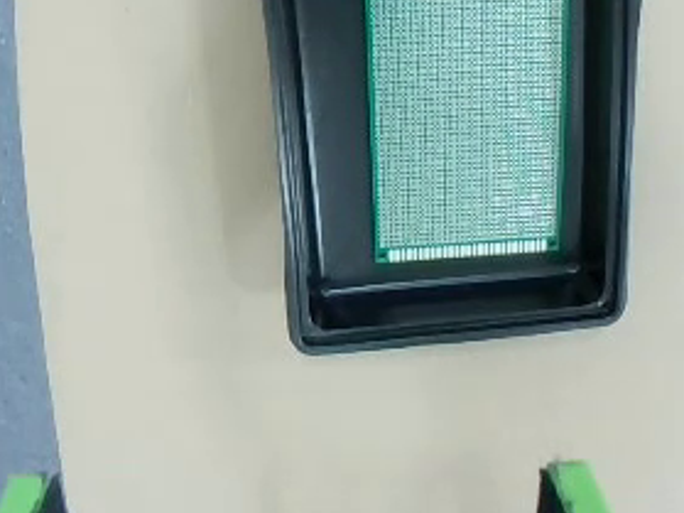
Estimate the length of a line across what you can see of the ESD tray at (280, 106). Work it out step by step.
Real span ~ 13.4 cm
Edge pixels: (276, 110), (632, 75)
Apparent span = sqrt((632 - 276)**2 + (110 - 75)**2) = 358 px
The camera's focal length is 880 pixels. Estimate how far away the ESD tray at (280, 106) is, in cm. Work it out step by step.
Depth = focal length * real span / apparent span = 880 * 13.4 / 358 = 32.9 cm
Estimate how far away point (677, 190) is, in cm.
36.4
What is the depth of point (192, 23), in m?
0.336
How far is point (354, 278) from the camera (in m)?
0.375
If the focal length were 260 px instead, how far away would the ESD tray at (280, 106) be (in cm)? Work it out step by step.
Depth = focal length * real span / apparent span = 260 * 13.4 / 358 = 9.7 cm
